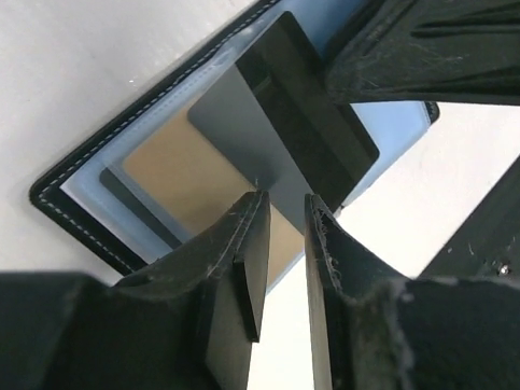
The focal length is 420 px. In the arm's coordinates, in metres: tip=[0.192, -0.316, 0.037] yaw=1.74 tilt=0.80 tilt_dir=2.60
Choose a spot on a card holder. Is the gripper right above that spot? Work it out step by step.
Card holder: pixel (90, 194)
Going straight down, the gripper lands at: (254, 178)
Error right in the picture: about -0.059 m
Error up in the picture: about 0.007 m (measured in the arm's xy plane; from this camera angle, the point appears below the landing spot)
Picture right, in the arm's axes = (cos(yaw), sin(yaw)) = (cos(1.74), sin(1.74)) = (-0.168, 0.986)
Picture up, in the arm's axes = (-sin(yaw), cos(yaw)) = (-0.986, -0.168)
Move = error right * picture right + error up * picture up = -0.059 * (-0.168, 0.986) + 0.007 * (-0.986, -0.168) = (0.003, -0.059) m
New position = tip + move = (0.192, -0.316) + (0.003, -0.059) = (0.195, -0.375) m
Length of the move = sqrt(0.003^2 + (-0.059)^2) = 0.059 m
Lined up (within 0.02 m)? 0.059 >= 0.02, so no
